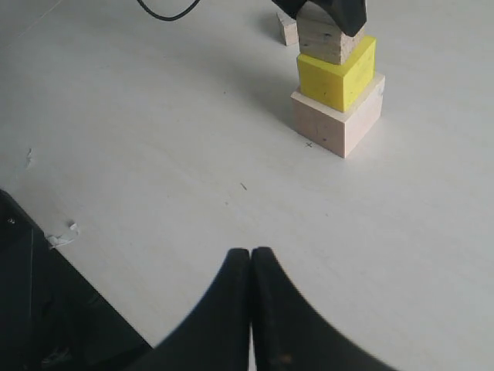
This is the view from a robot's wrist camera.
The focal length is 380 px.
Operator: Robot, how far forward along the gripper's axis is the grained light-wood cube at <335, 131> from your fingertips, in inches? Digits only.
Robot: 13.5
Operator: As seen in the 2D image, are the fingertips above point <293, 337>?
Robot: yes
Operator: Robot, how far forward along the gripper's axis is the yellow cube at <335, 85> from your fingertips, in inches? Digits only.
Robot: 12.3
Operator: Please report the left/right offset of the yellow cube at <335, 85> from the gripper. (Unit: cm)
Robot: right 9.7
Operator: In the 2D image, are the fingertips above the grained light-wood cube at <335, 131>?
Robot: no
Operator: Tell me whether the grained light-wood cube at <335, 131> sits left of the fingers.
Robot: no
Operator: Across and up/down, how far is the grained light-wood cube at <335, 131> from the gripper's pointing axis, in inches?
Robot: right 4.3, down 1.6
